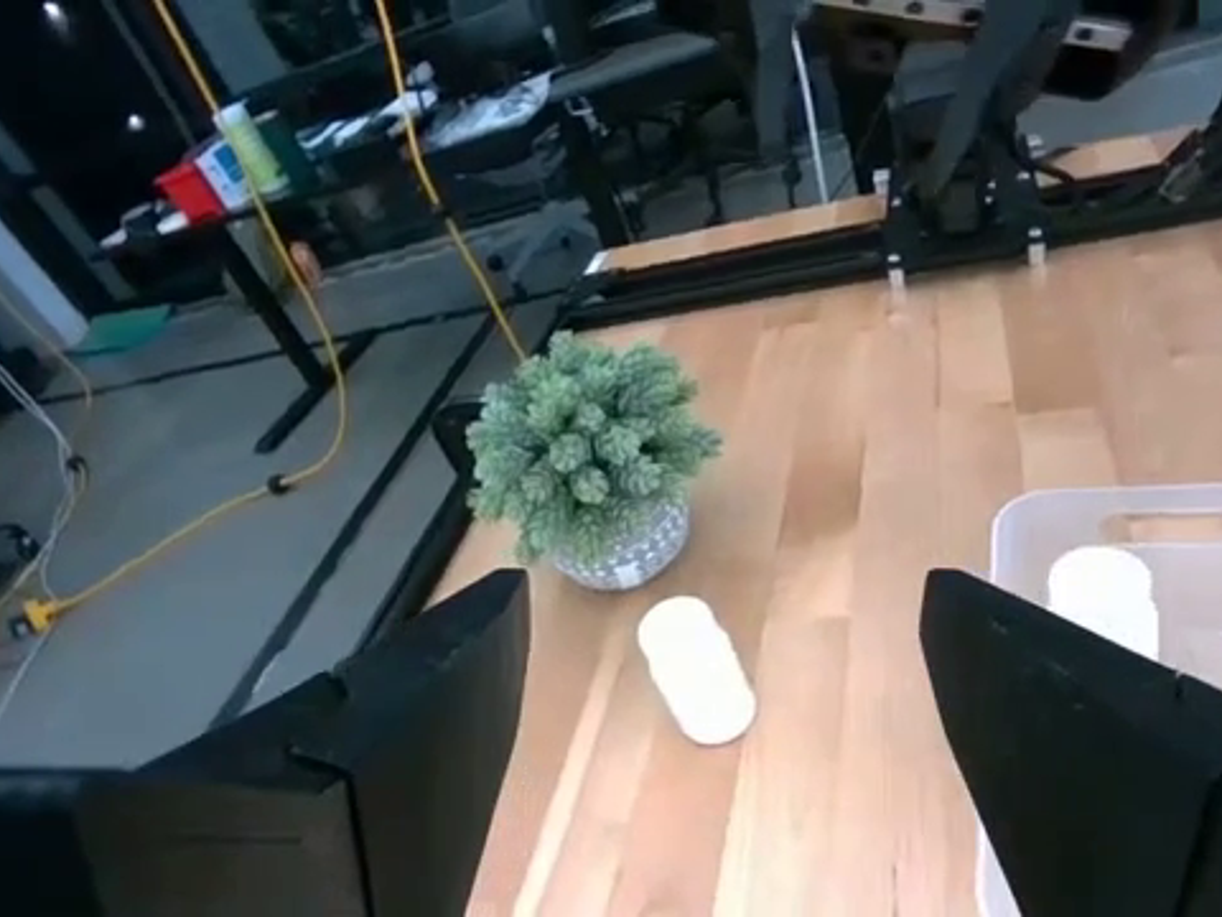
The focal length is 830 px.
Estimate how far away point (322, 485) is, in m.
2.834
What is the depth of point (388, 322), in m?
3.853
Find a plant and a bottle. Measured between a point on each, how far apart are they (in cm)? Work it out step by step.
Plant: at (589, 441), depth: about 45.6 cm
Bottle: at (686, 645), depth: about 38.3 cm
Offset in the image plane: about 10.9 cm
Depth offset = 45.6 - 38.3 = 7.3 cm
Straight-line distance = sqrt(offset in the image plane^2 + depth offset^2) = sqrt(10.9^2 + 7.3^2) = 13.1 cm
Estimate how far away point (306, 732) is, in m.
0.064
